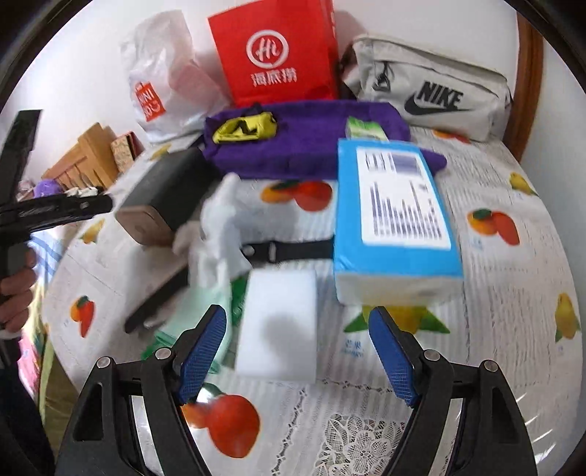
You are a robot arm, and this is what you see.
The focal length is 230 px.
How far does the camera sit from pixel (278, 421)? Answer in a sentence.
The camera is 12.6 centimetres from pixel (278, 421).

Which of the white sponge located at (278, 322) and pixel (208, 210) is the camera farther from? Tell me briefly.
Farther: pixel (208, 210)

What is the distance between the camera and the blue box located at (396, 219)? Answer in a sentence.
I'd estimate 14.3 centimetres.

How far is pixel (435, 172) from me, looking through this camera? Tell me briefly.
Somewhere near 23.9 centimetres.

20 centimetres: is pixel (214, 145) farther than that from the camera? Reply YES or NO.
YES

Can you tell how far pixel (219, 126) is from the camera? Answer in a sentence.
It's about 37.4 centimetres away.

